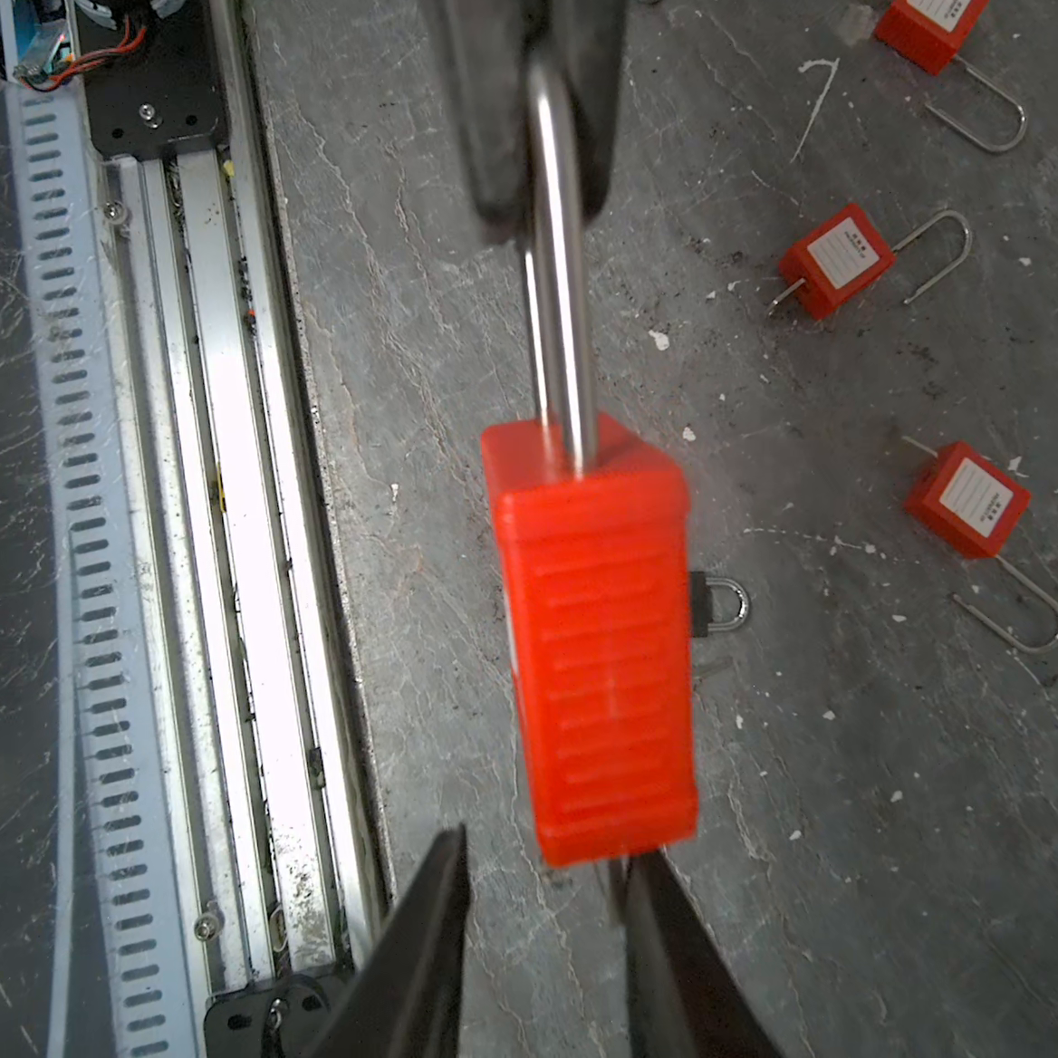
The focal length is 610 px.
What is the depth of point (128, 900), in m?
0.298
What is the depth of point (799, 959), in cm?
30.6
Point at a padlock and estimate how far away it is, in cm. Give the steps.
Pixel: (586, 494)
Edge pixels: (529, 67), (637, 853)
Size in pixels = sqrt((637 - 529)**2 + (853 - 67)**2) = 793 px
Physical size ~ 8.3 cm
Depth = focal length * physical size / size in pixels = 610 * 8.3 / 793 = 6.4 cm
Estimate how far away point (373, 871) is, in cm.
31.3
